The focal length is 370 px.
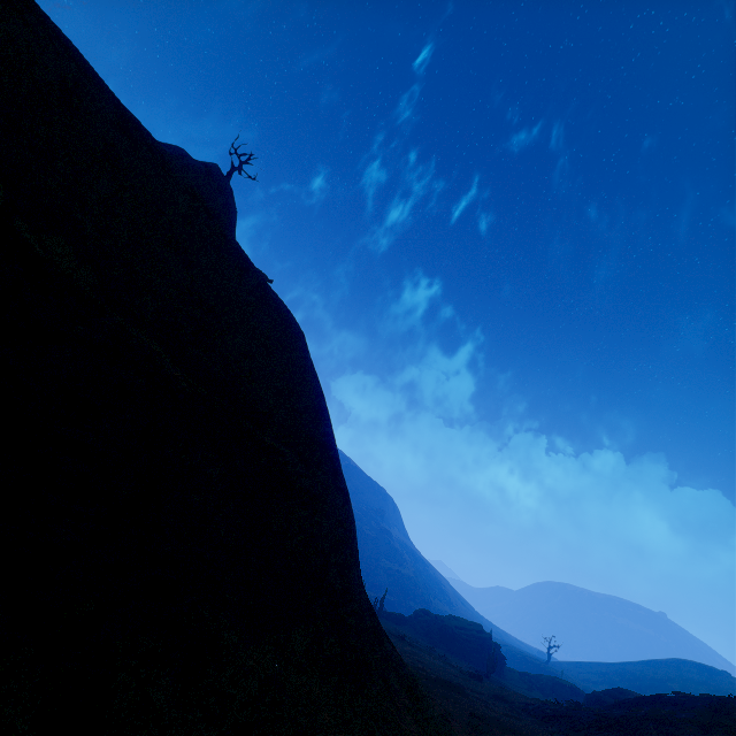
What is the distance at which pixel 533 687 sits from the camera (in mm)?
54125

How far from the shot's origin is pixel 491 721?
17.0 metres

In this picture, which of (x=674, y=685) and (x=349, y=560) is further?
(x=674, y=685)

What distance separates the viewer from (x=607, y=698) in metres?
32.8

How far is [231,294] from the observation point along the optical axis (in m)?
14.8

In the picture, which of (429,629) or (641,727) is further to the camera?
(429,629)

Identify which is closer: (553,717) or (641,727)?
(641,727)

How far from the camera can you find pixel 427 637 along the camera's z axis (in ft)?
178

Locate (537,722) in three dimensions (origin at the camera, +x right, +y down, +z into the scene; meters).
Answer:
(9.64, 20.15, 20.91)

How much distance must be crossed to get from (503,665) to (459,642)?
8.56 metres

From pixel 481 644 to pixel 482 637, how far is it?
89 centimetres

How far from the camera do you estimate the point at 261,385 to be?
45.2 ft

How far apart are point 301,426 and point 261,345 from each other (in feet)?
11.8

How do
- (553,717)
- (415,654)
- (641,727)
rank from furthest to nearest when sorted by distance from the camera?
(415,654) > (553,717) > (641,727)

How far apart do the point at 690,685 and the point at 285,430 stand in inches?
4336

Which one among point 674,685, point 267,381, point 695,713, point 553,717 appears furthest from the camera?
point 674,685

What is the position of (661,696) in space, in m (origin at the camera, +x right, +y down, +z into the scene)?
(18.39, 20.55, 23.03)

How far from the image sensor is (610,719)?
1794 centimetres

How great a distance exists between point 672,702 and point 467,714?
15.2 m

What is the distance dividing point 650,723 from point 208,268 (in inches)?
1079

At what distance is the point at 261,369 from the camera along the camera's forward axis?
1419cm

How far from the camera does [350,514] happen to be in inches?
535

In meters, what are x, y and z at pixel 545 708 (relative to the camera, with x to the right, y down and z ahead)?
(11.12, 21.34, 23.03)
